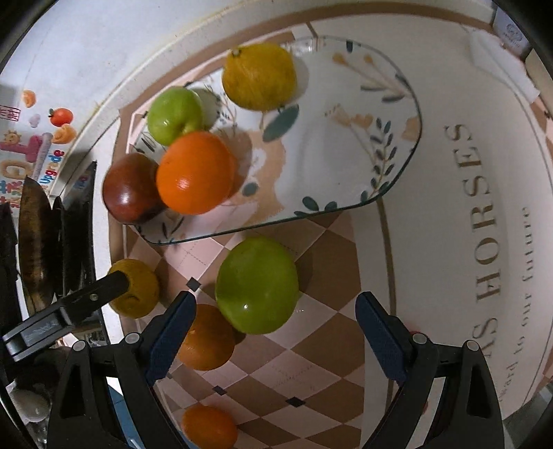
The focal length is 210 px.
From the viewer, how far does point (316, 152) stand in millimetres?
141

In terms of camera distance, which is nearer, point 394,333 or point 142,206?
point 394,333

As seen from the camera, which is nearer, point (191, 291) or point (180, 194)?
point (180, 194)

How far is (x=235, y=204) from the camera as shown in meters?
0.158

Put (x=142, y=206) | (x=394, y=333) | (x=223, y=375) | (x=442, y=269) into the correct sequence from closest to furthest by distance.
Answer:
(x=394, y=333) → (x=442, y=269) → (x=142, y=206) → (x=223, y=375)

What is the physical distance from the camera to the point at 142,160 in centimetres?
14.0

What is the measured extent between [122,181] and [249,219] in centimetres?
10.6

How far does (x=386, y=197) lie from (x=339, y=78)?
10.4cm

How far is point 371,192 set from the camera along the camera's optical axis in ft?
0.364

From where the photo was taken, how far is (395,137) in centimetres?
11.2

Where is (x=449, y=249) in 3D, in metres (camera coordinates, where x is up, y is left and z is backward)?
(-0.010, -0.124, -0.114)

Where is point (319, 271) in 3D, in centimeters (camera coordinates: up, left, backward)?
(-2.6, -3.1, -14.7)

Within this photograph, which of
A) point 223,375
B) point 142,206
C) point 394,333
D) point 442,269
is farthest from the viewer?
point 223,375

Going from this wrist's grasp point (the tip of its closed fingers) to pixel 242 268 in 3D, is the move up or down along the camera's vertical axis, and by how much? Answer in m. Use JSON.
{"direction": "up", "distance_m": 0.018}

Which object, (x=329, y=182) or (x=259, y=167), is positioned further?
(x=259, y=167)

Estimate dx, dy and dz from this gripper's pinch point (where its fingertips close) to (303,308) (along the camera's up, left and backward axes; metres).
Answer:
(-0.018, -0.020, -0.021)

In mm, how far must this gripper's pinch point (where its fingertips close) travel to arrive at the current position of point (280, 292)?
15

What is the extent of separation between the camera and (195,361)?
0.417 feet

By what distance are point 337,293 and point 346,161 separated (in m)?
0.092

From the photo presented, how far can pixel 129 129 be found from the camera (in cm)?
24.7

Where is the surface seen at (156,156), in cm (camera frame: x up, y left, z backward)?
(8.7, 13.1, -19.8)

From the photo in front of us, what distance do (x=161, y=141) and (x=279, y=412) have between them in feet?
0.892

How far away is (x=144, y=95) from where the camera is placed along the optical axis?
0.789 ft

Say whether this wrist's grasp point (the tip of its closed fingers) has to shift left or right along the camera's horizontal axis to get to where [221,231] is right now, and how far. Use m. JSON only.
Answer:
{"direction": "left", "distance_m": 0.037}

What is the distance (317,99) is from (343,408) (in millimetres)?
259

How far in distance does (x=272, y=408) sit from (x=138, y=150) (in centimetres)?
30.7

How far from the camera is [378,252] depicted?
13.3 centimetres
